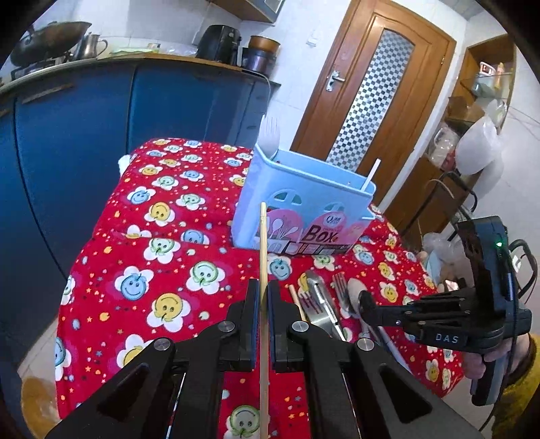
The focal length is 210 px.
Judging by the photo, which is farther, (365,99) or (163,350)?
(365,99)

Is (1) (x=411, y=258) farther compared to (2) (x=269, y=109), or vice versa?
(2) (x=269, y=109)

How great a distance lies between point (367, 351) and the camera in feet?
0.20

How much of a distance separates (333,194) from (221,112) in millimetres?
997

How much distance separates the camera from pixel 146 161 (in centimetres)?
31.6

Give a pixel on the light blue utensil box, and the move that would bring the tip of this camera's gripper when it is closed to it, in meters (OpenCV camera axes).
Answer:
[303, 199], offset (0.040, -0.068, 0.084)

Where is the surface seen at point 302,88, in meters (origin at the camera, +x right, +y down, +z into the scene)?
(0.276, -1.078, 1.294)

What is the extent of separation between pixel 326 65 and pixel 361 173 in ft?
2.94

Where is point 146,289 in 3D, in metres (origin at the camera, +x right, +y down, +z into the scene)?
(-0.112, 0.054, 0.168)

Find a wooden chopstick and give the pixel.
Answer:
(263,236)

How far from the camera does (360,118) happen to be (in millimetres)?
1264

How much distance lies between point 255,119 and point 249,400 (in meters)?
1.58

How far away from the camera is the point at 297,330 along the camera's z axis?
3.07 inches

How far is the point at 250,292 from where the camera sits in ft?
0.35

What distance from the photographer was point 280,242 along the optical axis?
250mm

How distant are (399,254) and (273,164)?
330 millimetres

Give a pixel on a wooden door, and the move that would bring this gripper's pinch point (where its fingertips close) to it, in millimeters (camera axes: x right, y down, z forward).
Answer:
[371, 101], offset (768, -980, 1025)

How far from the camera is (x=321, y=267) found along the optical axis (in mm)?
266

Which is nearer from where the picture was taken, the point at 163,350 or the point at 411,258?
the point at 163,350

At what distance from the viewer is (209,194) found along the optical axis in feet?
1.00
